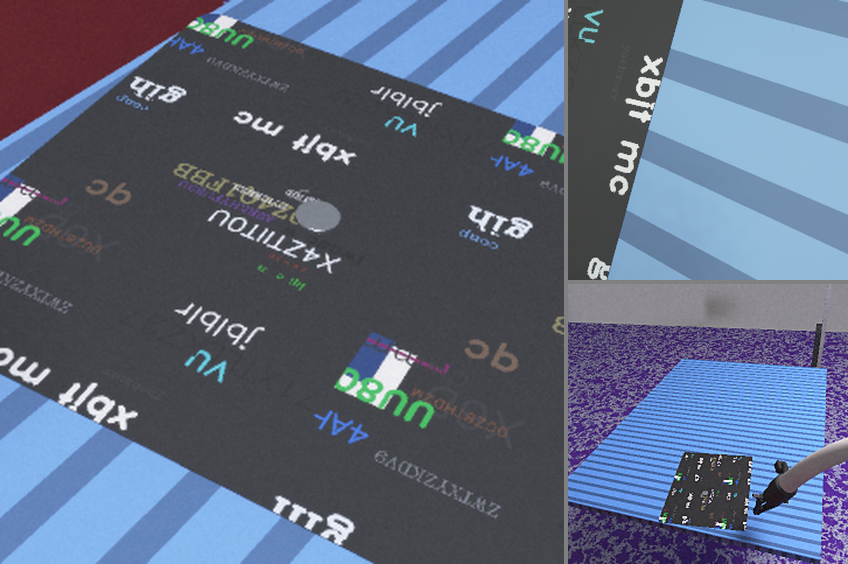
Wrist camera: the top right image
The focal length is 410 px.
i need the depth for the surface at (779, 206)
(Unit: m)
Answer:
0.176 m.
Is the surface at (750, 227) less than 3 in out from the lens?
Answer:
No.
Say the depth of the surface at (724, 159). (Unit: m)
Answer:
That's 0.186 m.
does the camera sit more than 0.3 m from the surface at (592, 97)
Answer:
No.
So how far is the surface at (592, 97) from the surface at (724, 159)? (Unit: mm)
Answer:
Best guess: 78 mm.
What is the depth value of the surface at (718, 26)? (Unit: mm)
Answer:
Maybe 196 mm.
